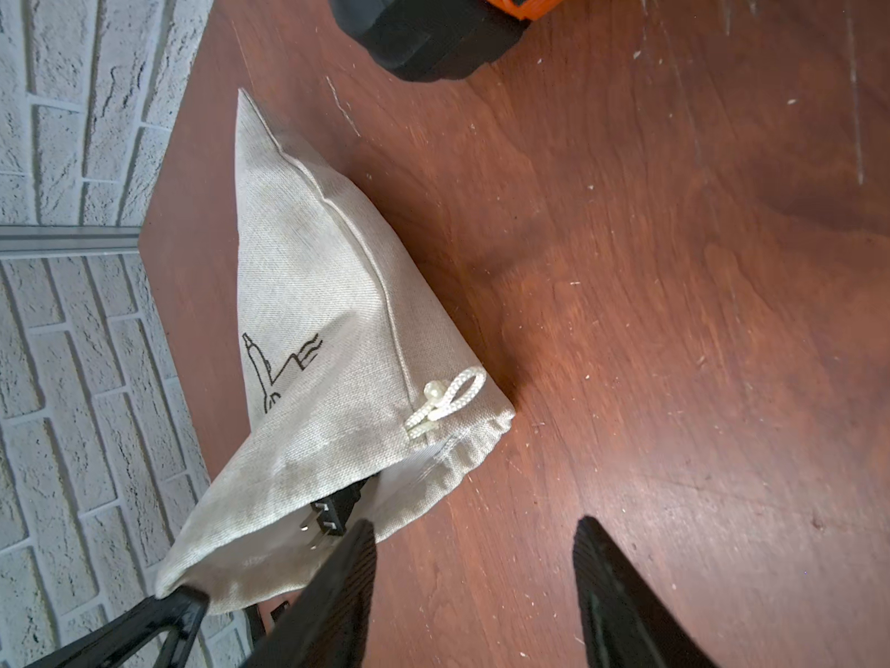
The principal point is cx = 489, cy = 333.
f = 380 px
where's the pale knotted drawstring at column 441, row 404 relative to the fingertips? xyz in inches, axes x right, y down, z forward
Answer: (-0.7, -0.7, 2.9)
